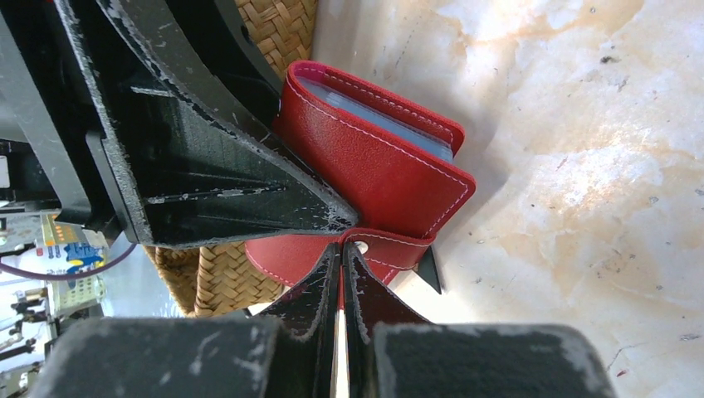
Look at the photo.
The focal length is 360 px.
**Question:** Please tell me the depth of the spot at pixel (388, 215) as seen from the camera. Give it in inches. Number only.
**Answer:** 5.7

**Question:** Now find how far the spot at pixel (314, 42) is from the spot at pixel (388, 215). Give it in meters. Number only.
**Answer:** 0.126

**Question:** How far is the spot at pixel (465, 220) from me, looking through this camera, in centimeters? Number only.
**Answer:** 15.2

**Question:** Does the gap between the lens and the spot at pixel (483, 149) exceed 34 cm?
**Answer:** No.

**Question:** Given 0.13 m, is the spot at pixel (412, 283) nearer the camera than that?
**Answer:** No.

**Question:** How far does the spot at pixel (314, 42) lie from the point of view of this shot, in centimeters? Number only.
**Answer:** 21.2

